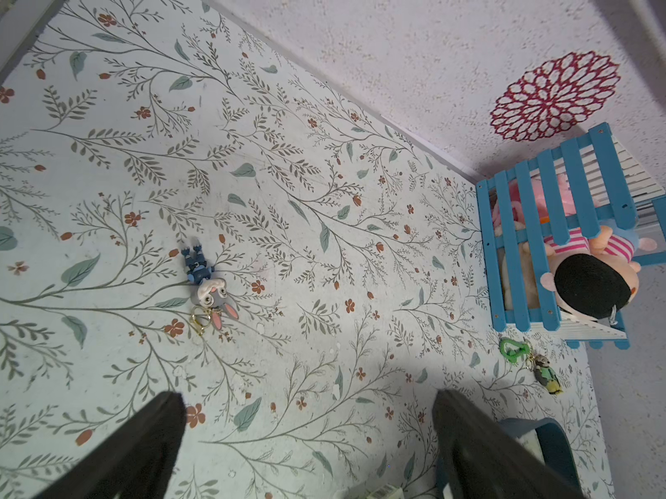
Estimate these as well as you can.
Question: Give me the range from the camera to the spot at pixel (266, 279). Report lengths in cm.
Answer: 32.2 centimetres

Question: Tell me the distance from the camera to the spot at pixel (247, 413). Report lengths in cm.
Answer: 27.2 centimetres

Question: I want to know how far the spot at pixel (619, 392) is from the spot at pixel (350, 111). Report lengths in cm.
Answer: 84.5 centimetres

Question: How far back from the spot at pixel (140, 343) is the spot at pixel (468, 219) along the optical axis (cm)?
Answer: 35.6 centimetres

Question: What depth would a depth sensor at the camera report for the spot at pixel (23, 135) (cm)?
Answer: 22.9 centimetres

